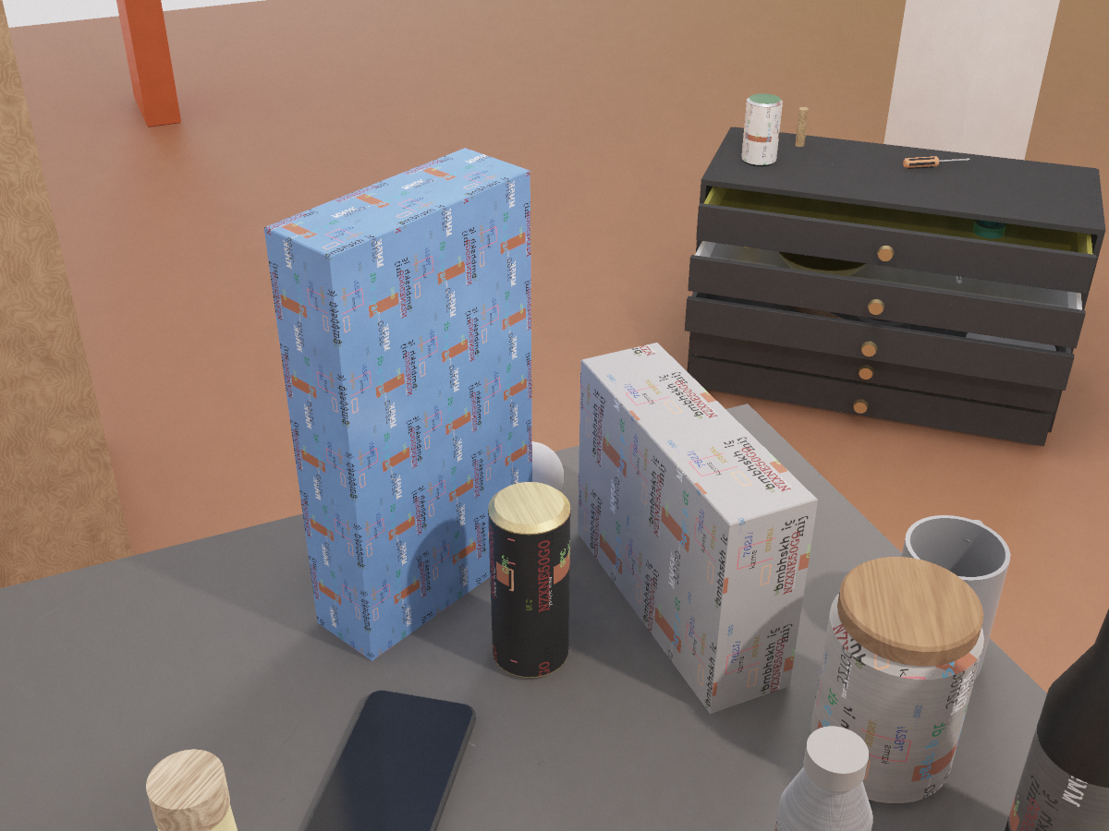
estimated depth of the jar @ x=901, y=671: 0.7 m
point x=883, y=128 depth: 3.7 m
the box @ x=406, y=385 distance from viewpoint: 0.8 m
depth of the can @ x=530, y=578: 0.8 m
